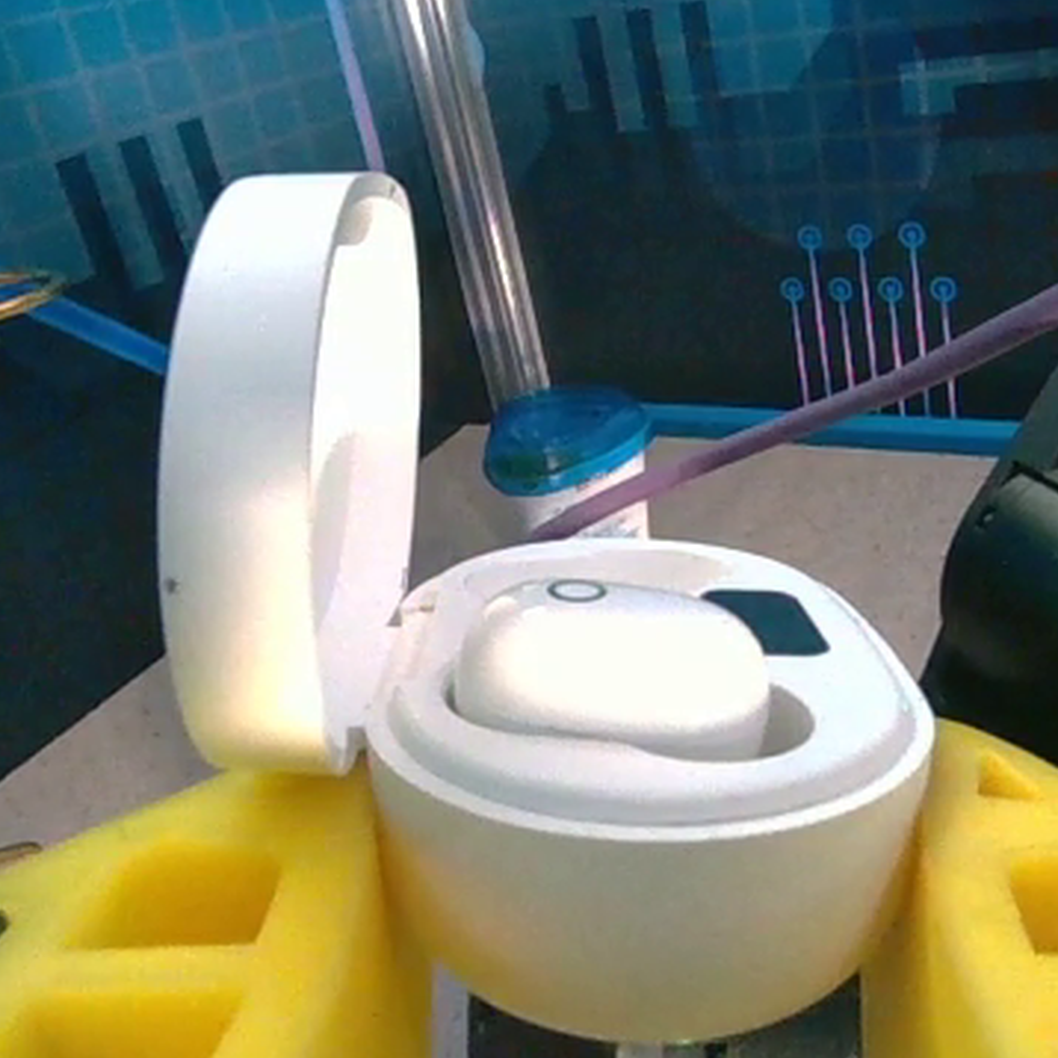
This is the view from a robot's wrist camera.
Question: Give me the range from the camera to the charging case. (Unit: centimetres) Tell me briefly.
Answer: Roughly 6.3cm from the viewpoint.

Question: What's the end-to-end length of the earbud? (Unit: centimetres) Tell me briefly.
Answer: Roughly 2.0cm.

